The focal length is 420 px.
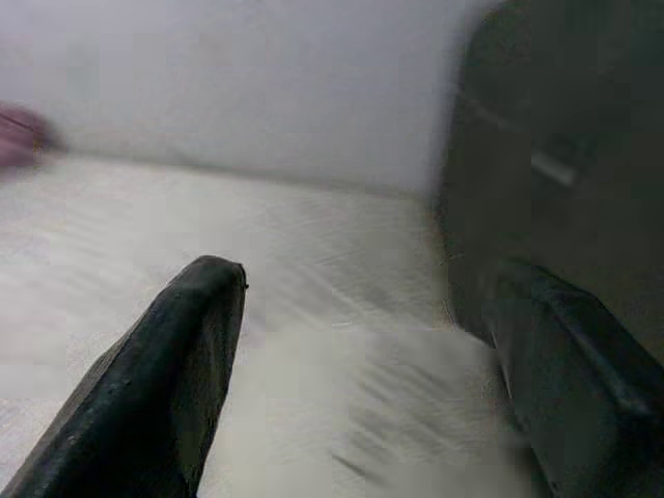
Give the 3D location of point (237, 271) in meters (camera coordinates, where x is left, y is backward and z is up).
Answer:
(0.023, -0.100, -0.006)

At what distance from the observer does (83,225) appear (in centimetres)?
96.1

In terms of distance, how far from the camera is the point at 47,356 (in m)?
0.62

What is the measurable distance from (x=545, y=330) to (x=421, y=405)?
0.35m

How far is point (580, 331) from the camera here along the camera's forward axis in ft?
0.23

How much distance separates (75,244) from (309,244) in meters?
0.50

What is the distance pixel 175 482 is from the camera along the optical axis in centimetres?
6.6

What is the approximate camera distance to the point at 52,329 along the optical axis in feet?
2.19

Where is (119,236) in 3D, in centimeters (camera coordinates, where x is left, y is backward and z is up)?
(47.0, -93.4, 1.9)

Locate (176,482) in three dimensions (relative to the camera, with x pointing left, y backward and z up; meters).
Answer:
(0.024, -0.066, -0.037)

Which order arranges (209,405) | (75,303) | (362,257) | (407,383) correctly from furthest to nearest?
(362,257), (75,303), (407,383), (209,405)

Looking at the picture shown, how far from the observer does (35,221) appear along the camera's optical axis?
965 mm

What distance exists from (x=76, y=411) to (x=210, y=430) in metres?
0.03

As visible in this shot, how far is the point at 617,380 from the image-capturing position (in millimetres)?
62

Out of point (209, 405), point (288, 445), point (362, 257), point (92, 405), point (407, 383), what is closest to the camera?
point (92, 405)

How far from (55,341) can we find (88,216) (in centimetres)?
44.7

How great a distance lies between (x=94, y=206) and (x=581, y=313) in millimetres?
1175

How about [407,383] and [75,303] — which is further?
[75,303]

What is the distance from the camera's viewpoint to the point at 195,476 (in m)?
0.07

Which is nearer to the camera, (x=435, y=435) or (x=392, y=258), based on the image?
(x=435, y=435)

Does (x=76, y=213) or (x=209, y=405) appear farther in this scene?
(x=76, y=213)

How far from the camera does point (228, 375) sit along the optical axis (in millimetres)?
92

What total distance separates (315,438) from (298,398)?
0.04 meters
